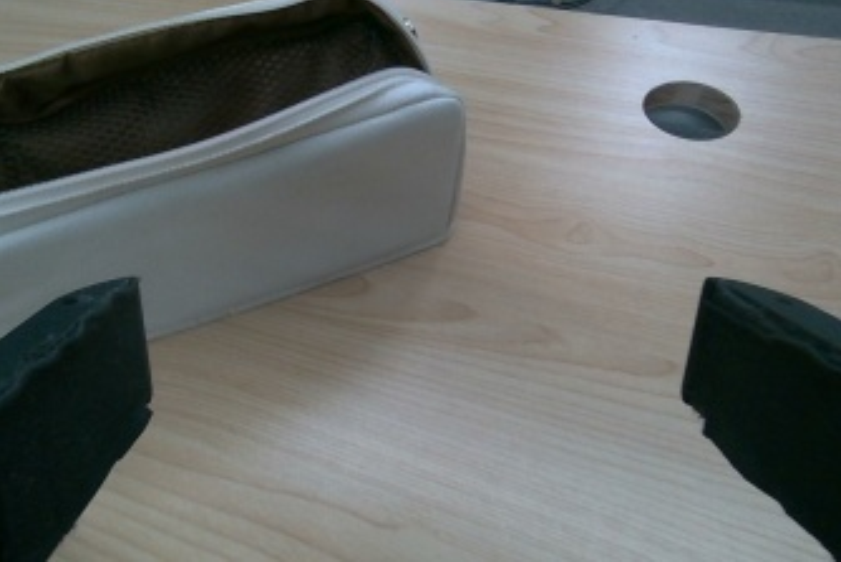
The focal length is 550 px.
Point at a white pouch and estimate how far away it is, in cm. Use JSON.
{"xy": [212, 152], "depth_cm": 17.1}
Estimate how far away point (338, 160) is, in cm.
19.1
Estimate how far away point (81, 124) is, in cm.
22.1
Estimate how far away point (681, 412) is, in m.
0.211
